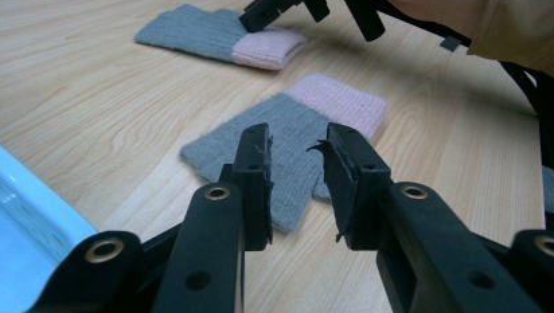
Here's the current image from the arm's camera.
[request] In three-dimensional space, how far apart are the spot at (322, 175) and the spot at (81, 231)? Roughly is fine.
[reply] It comes to 15 cm.
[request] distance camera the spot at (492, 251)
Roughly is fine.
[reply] 7 cm.
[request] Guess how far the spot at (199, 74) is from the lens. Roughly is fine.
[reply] The camera is 26 cm from the spot at (199, 74).
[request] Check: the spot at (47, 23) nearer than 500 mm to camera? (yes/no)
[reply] Yes.
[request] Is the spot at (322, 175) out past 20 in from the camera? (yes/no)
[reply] No.
